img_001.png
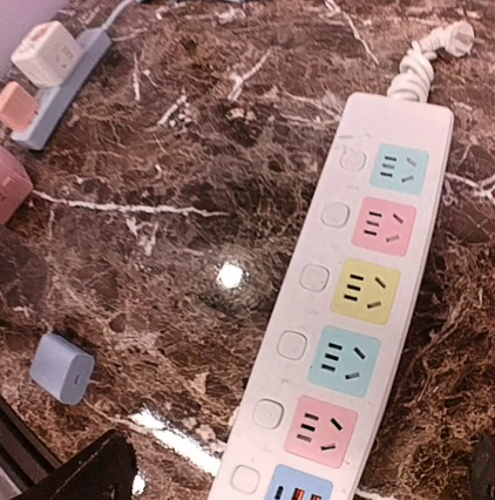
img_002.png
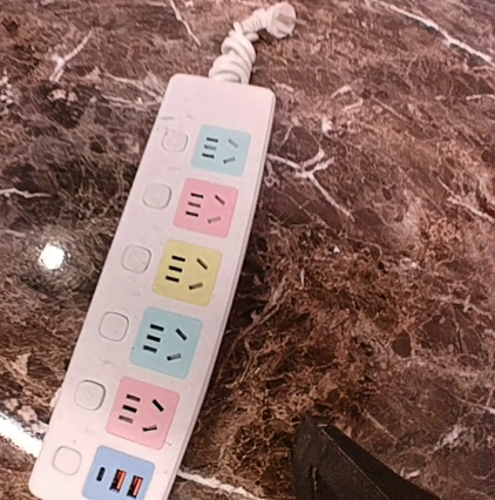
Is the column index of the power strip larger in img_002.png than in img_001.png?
no
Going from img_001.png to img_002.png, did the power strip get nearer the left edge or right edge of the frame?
left edge
